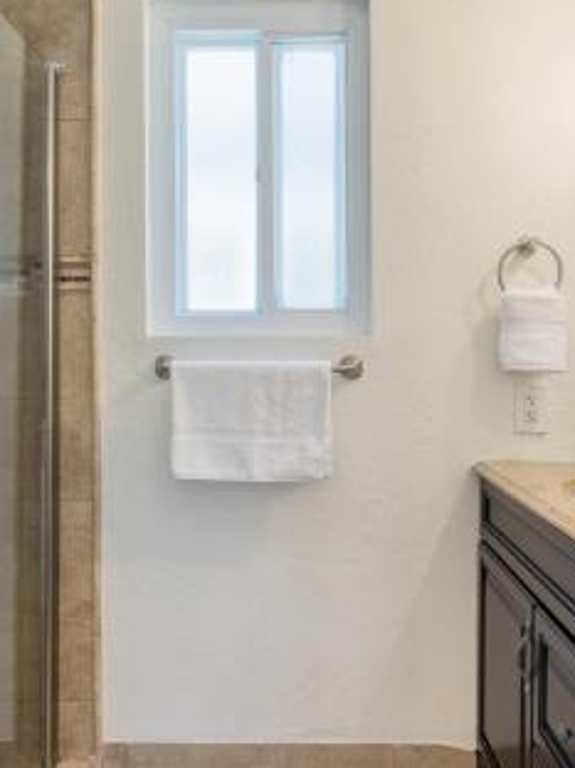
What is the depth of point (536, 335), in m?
1.568
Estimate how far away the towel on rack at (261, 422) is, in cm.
160.4
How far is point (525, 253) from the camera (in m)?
1.660
